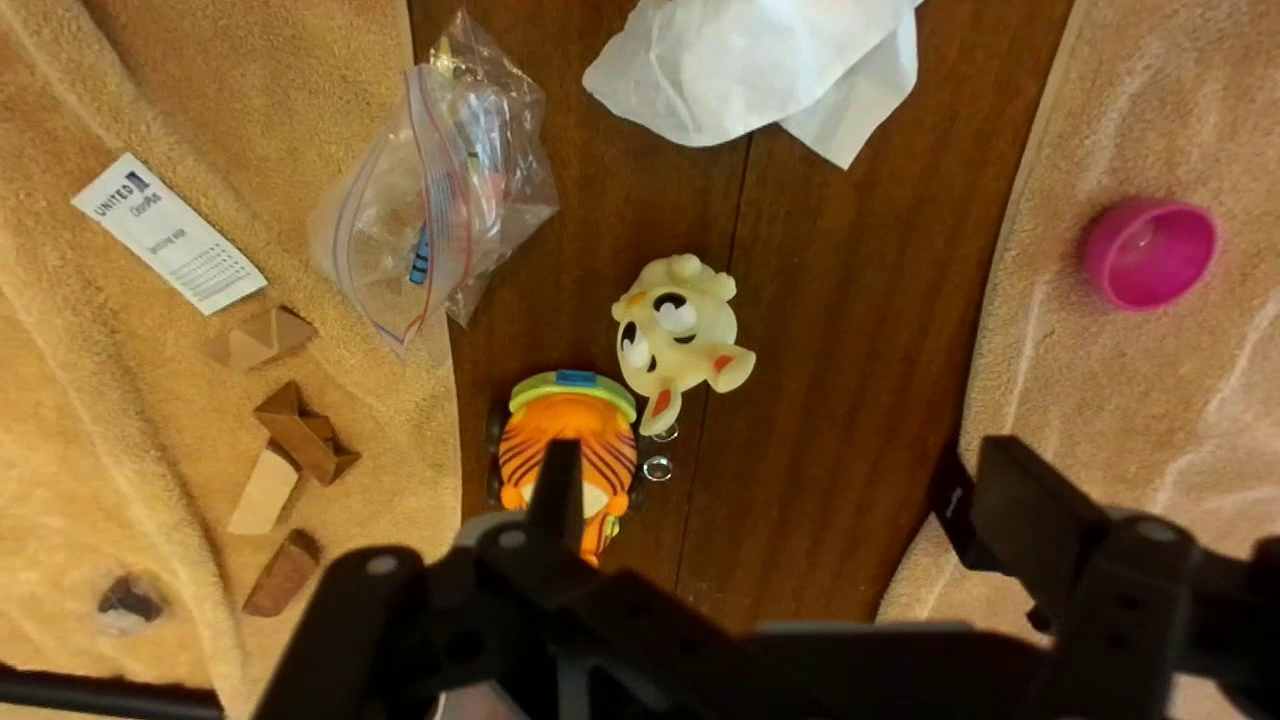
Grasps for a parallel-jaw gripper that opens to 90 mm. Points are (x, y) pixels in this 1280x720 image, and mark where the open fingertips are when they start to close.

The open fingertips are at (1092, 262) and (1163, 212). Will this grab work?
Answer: No

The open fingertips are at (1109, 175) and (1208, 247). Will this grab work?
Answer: Yes

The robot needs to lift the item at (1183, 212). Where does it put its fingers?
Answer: [[1075, 301], [1192, 177]]

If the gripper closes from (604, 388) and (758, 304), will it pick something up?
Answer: Yes

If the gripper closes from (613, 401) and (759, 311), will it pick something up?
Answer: Yes

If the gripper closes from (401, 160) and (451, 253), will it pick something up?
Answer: No

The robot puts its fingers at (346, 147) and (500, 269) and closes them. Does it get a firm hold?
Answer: Yes

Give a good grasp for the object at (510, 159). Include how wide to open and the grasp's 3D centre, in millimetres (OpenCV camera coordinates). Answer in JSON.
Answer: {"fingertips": [[352, 136], [497, 276]], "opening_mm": 90, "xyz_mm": [-102, -73, 346]}

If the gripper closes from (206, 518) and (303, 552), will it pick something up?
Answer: No

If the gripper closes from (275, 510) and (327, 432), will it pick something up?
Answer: No

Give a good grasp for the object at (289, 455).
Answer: [[235, 462], [356, 491]]

